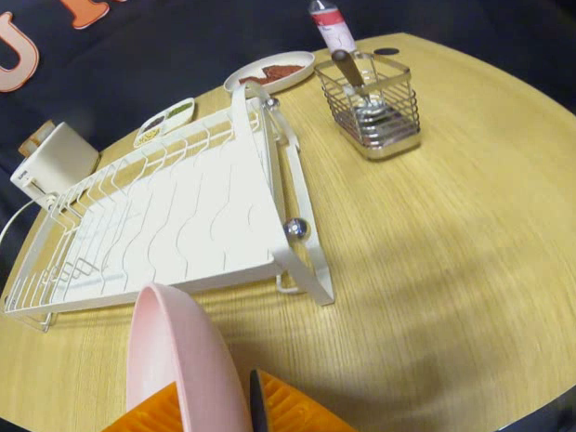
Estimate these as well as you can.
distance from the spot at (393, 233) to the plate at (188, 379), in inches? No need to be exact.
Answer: Just about 8in.
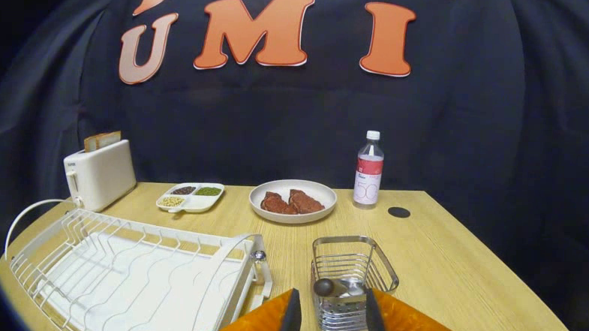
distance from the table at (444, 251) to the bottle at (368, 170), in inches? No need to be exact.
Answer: Just about 10in.
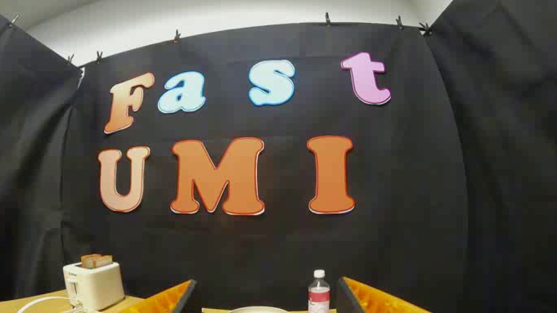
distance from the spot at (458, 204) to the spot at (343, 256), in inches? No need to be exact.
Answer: Just about 18in.
